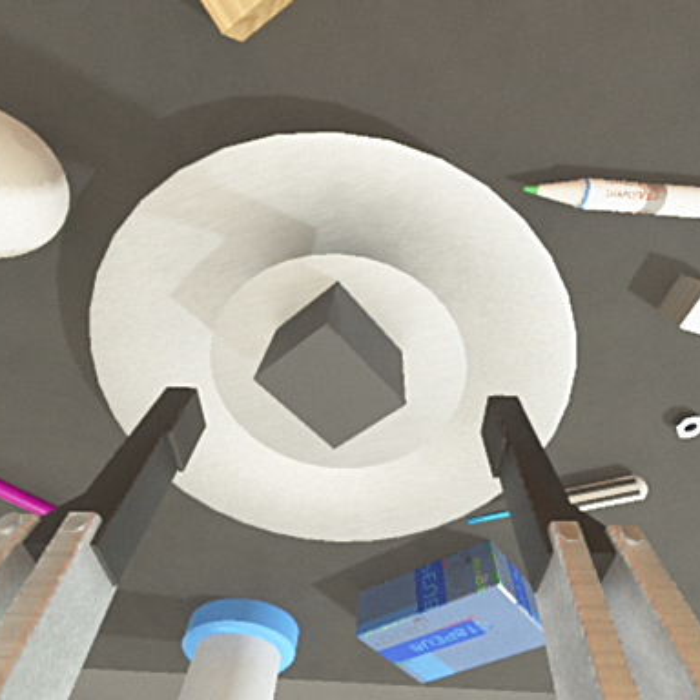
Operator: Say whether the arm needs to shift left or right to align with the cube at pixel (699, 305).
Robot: right
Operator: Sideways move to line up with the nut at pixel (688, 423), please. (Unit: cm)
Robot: right by 19.1 cm
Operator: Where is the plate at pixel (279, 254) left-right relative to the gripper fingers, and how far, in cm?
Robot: left by 3.2 cm
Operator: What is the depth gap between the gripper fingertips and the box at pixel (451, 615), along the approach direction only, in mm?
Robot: 34 mm
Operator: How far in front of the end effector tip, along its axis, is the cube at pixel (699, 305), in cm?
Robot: 5.4 cm
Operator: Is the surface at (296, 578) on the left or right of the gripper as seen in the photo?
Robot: left
